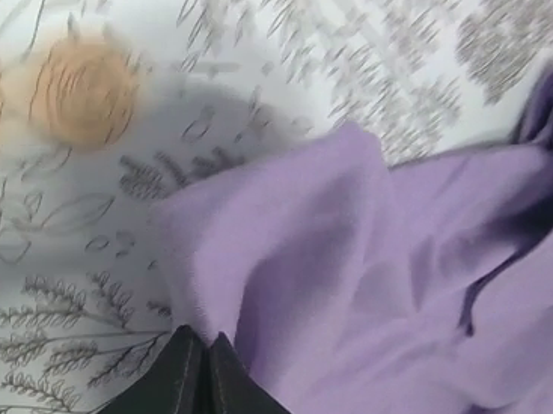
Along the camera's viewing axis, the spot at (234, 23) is 6.5 in out.
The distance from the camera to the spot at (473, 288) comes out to 11.5 in.
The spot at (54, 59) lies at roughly 5.4 in from the camera.
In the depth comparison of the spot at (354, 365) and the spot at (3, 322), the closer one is the spot at (3, 322).
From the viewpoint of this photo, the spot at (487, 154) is 10.2 in away.
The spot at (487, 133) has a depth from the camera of 10.3 in.
